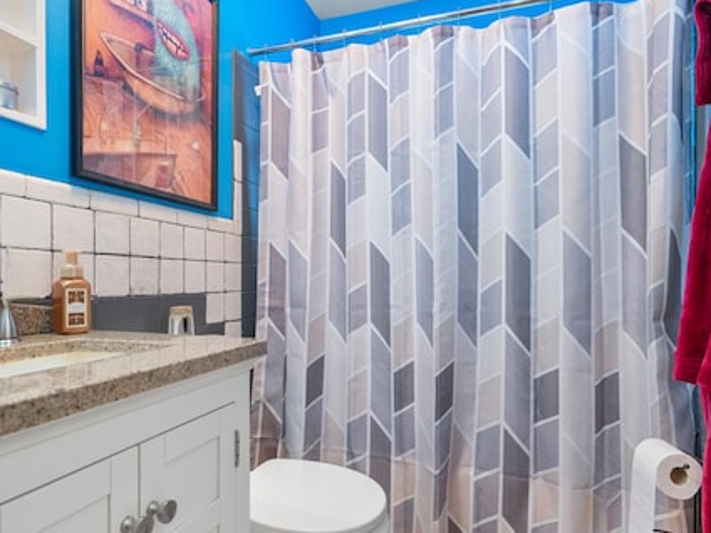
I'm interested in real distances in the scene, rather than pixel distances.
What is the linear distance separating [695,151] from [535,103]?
0.47m

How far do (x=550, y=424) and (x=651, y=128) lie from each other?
37.0 inches

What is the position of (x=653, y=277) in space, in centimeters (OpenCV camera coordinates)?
(85, 3, 139)

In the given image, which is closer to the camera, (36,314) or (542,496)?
(36,314)

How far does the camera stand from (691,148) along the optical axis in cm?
143

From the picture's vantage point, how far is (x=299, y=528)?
3.66 ft

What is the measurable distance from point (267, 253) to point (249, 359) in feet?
3.19

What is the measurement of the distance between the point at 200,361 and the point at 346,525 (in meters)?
0.62

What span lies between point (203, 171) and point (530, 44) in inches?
45.0

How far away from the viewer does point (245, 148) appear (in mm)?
1914

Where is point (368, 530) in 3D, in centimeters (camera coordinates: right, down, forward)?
(3, 64, 114)

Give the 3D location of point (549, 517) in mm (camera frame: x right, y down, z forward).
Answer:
(620, 805, 1516)

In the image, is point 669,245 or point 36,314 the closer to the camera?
point 36,314

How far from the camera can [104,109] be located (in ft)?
4.19

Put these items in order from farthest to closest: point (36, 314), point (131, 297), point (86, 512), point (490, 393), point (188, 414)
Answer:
point (490, 393)
point (131, 297)
point (36, 314)
point (188, 414)
point (86, 512)

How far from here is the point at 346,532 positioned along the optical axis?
1.11 metres

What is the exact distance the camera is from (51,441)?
0.56 m

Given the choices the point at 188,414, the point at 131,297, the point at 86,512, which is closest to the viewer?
the point at 86,512

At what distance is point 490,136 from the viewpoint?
1.61 meters

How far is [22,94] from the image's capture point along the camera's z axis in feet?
3.59

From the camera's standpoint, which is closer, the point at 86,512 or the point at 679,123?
the point at 86,512

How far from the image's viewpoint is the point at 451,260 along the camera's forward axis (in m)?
1.63

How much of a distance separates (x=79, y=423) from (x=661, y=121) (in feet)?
5.17
